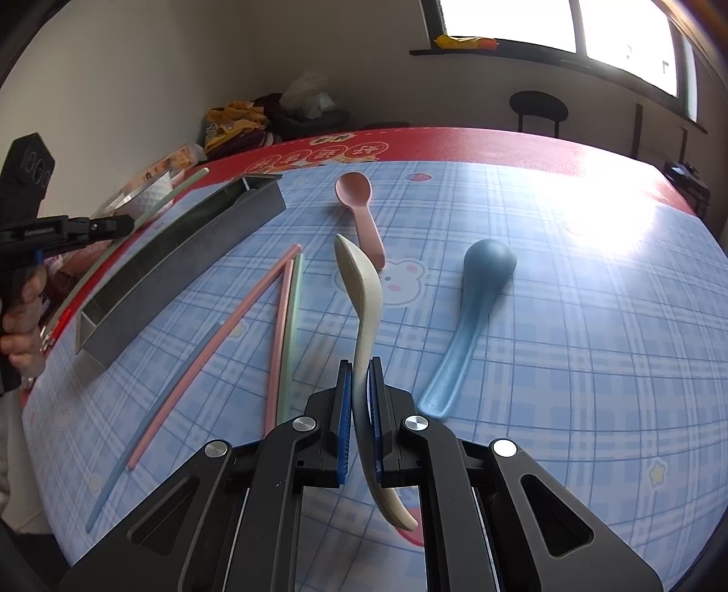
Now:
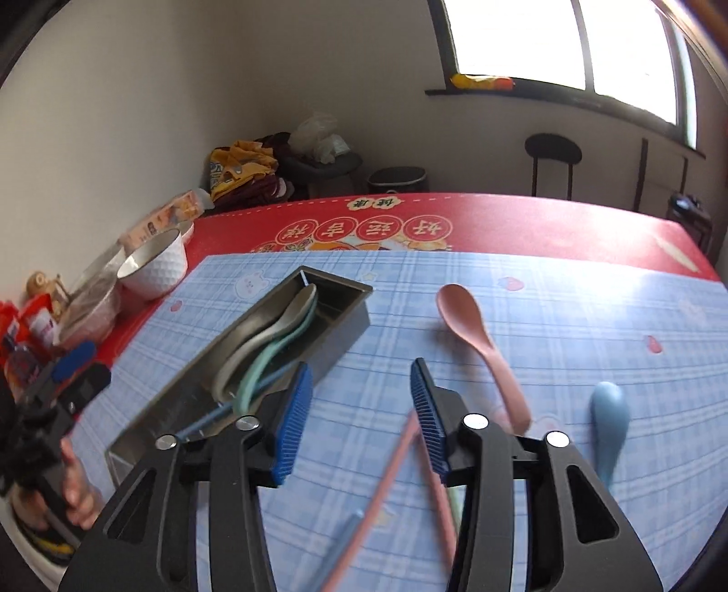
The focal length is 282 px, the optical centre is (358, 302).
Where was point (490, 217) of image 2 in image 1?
[428, 140]
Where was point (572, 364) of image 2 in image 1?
[456, 227]
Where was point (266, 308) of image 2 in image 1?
[211, 204]
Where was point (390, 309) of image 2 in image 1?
[305, 198]
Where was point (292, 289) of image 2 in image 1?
[235, 191]
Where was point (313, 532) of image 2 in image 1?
[190, 343]
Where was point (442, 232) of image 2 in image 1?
[376, 151]
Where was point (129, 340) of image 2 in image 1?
[119, 256]
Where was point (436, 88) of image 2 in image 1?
[420, 49]
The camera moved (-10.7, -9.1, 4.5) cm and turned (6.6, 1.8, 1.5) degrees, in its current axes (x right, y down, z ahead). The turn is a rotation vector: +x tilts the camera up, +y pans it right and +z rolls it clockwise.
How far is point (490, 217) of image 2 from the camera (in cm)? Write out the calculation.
Same point in image 1: (428, 140)
Lens distortion: too large to triangulate
Depth ≈ 38.2 cm
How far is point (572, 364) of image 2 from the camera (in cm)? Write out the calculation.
Same point in image 1: (456, 227)
Lens distortion: too large to triangulate
Depth ≈ 18.3 cm
